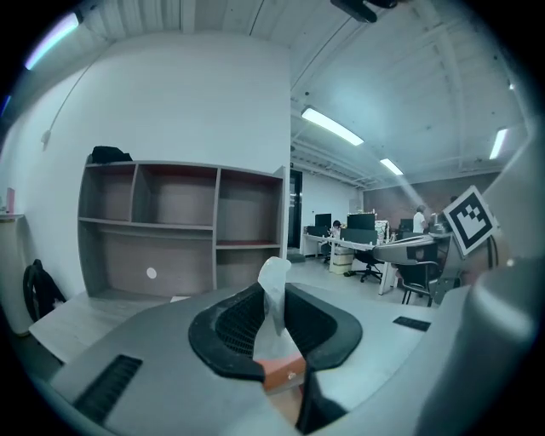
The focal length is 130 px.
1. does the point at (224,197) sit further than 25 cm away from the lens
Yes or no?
yes
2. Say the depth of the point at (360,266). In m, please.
The depth is 2.479 m.
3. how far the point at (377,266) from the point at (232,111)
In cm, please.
Approximately 336.4 cm.
